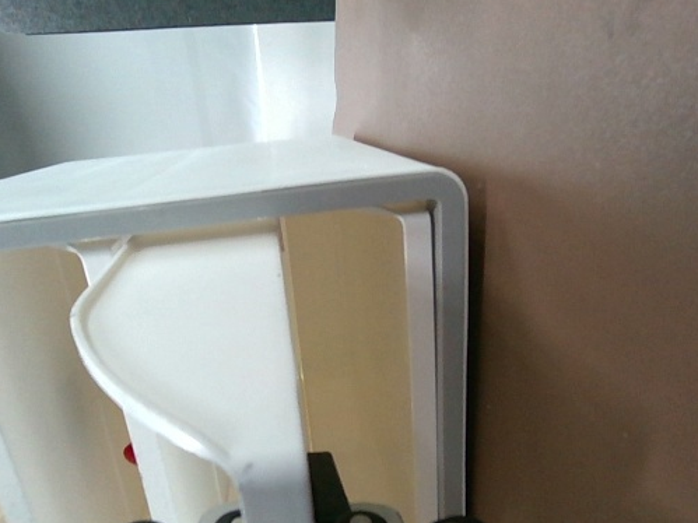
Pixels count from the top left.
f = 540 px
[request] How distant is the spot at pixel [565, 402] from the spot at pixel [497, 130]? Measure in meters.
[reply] 0.103
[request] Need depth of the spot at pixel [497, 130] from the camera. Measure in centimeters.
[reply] 21.1
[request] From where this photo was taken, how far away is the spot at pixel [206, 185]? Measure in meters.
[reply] 0.232
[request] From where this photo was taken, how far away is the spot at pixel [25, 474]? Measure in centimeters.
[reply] 24.0
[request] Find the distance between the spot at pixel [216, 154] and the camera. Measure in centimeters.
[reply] 40.7
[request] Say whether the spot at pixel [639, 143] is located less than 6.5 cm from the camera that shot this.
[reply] no
